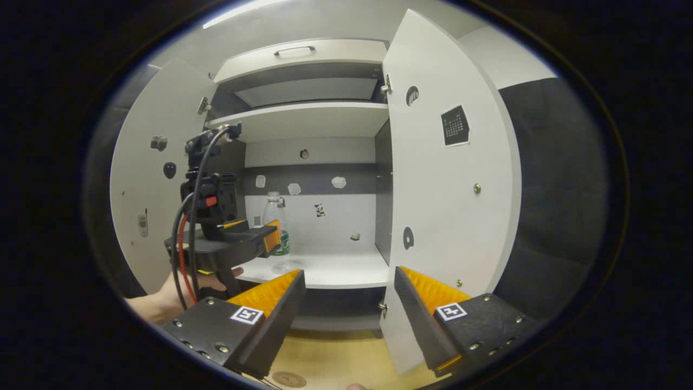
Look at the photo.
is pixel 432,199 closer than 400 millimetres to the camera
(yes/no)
yes
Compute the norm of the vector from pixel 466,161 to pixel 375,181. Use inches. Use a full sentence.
Pixel 466,161 and pixel 375,181 sit about 19.7 inches from each other.
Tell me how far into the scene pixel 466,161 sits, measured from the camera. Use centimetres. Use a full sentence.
From the viewpoint of this photo, pixel 466,161 is 12.9 centimetres away.
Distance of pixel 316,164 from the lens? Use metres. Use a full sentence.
From the lens, pixel 316,164 is about 0.612 metres away.
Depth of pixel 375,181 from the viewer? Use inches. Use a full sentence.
Pixel 375,181 appears at a camera distance of 24.7 inches.
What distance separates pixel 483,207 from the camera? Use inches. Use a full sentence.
Relative to the camera, pixel 483,207 sits at a depth of 4.3 inches.
